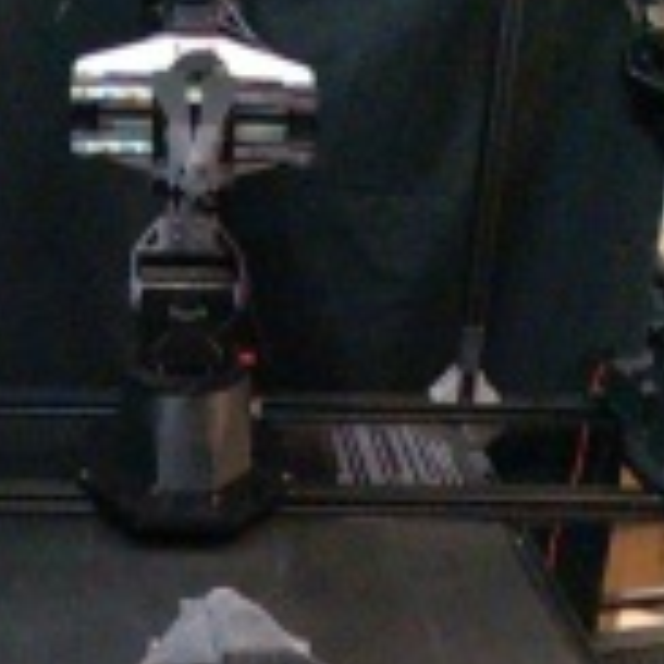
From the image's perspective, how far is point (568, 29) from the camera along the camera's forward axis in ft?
3.317

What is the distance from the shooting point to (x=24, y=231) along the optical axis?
0.967 metres

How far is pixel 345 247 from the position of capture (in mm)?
1022

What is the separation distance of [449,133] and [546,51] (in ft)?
0.392

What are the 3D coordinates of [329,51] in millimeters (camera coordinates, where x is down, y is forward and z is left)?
(-228, 977, 7)

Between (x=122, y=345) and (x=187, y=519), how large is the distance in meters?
0.284

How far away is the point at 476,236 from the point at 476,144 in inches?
3.04

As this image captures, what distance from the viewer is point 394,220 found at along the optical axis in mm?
1022

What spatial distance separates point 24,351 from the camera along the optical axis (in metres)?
0.996

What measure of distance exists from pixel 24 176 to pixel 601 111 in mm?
647

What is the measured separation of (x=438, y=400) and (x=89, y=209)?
44.7cm

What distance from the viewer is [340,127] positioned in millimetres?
992

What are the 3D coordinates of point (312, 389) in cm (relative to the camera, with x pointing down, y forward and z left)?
(5.3, 105.7, 2.5)

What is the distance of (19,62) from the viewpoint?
928mm

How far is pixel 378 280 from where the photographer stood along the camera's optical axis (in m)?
1.035

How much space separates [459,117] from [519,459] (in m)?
0.319

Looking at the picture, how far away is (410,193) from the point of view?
101.8 cm

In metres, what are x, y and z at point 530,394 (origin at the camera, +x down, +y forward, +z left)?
(0.060, 1.092, -0.237)
